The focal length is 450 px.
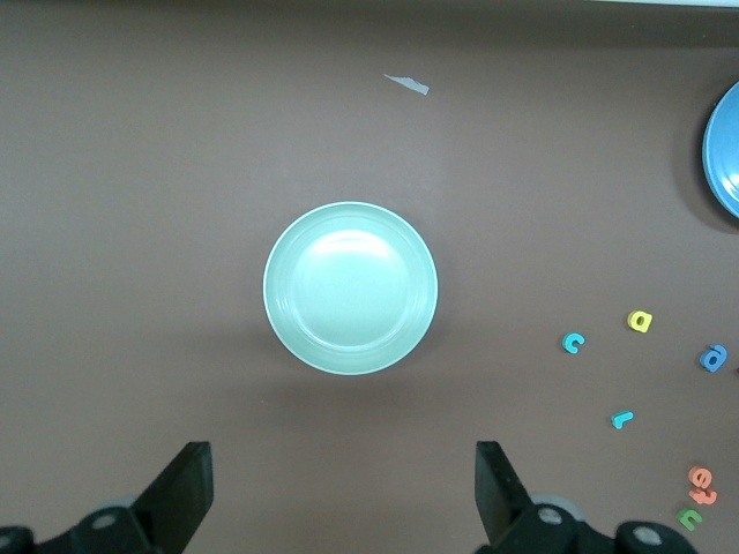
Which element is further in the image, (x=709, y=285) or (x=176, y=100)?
(x=709, y=285)

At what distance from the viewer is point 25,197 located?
505 mm

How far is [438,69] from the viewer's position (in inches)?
20.61

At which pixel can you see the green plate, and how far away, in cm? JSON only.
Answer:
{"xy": [350, 289], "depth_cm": 52.6}

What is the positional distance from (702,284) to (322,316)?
47.7 centimetres

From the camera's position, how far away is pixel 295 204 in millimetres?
524

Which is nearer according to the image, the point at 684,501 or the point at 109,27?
the point at 109,27

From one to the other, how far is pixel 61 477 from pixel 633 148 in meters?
0.79

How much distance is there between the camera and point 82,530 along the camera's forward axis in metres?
0.10

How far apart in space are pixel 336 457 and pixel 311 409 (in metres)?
0.07

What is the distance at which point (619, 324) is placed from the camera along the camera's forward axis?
55.6 centimetres

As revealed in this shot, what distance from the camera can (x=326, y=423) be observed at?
0.54m

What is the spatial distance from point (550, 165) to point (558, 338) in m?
0.21

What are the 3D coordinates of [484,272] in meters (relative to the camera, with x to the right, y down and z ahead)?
(0.135, -0.011, 0.542)

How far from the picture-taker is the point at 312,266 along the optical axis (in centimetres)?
52.1

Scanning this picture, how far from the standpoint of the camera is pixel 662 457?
570mm

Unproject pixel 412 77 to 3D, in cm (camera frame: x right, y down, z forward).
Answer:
(4.6, -23.9, 52.2)

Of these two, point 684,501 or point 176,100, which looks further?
point 684,501
